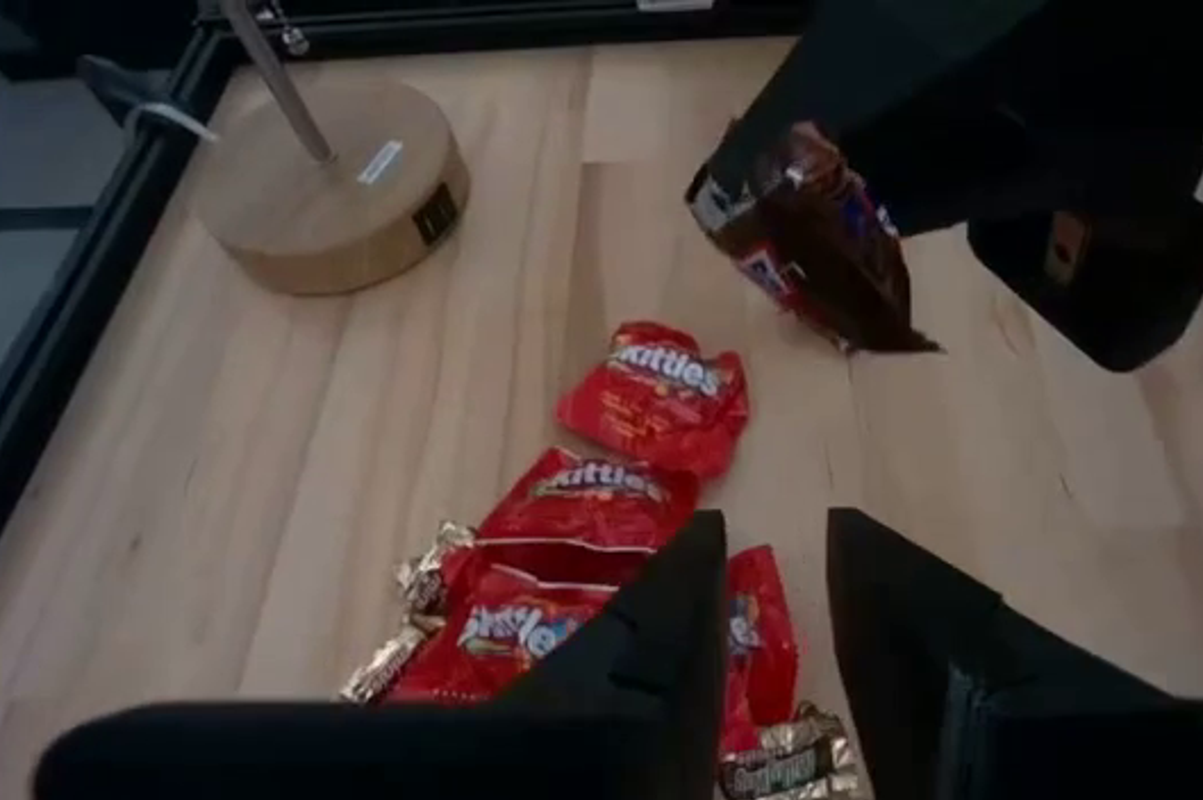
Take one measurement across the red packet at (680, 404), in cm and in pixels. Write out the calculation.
True span ≈ 7.3 cm
Endpoints: (595, 369), (742, 429)
Span in the image = √((742 - 595)² + (429 - 369)²) = 159 px
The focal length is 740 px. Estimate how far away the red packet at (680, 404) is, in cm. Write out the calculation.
Depth = focal length × true span / span in the image = 740 × 7.3 / 159 = 34.0 cm
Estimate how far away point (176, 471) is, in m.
0.34
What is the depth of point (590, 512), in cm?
28.0
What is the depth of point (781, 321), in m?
0.37
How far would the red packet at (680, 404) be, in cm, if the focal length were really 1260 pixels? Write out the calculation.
Depth = focal length × true span / span in the image = 1260 × 7.3 / 159 = 57.8 cm
